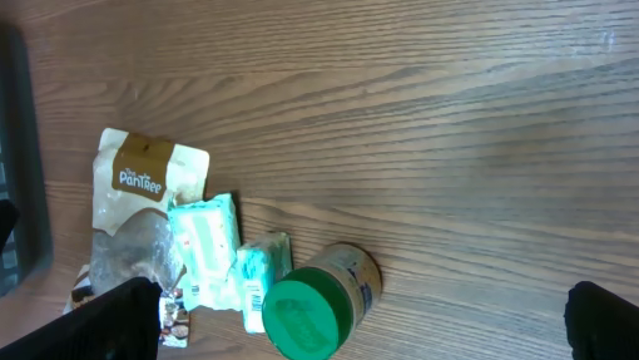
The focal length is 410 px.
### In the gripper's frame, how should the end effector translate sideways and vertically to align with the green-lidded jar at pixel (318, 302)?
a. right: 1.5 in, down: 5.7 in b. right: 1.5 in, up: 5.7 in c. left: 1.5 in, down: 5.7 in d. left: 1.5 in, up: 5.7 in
c.

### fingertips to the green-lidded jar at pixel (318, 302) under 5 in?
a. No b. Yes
a.

